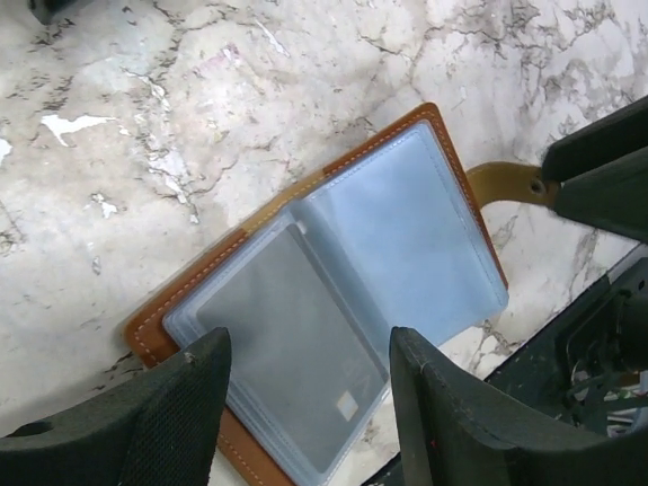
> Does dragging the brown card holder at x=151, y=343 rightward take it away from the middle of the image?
No.
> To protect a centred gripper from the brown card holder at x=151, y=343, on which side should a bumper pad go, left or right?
Left.
